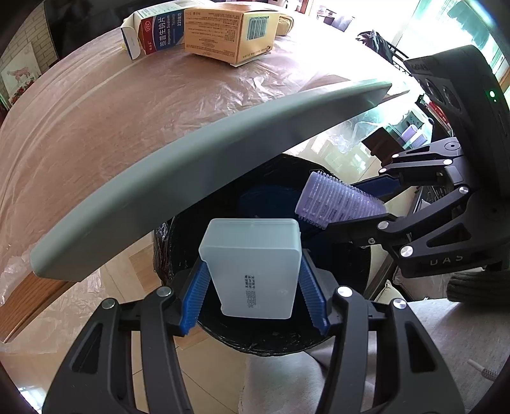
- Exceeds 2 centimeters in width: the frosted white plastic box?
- Yes
